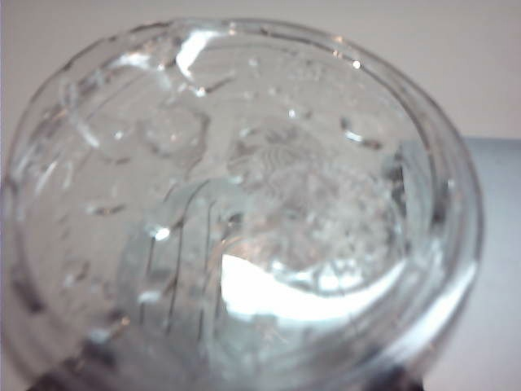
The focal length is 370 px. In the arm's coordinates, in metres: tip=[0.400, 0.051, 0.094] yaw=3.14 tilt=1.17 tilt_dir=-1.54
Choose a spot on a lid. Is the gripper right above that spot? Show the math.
Lid: at (244, 204)
Going straight down, the gripper lands: below the picture
Error right in the picture ≈ -0.008 m
Error up in the picture ≈ 0.087 m
Picture right, in the arm's axes = (cos(yaw), sin(yaw)) = (cos(3.14), sin(3.14)) = (-1.000, 0.002)
Picture up, in the arm's axes = (-sin(yaw), cos(yaw)) = (-0.002, -1.000)
Move = error right × picture right + error up × picture up = -0.008 × (-1.000, 0.002) + 0.087 × (-0.002, -1.000) = (0.008, -0.087) m
Target = tip + move = (0.400, 0.051) + (0.008, -0.087) = (0.408, -0.036) m
Distance to move = √(0.008² + (-0.087)²) = 0.087 m
Lined up (within 0.02 m)? 0.087 ≥ 0.02, so no
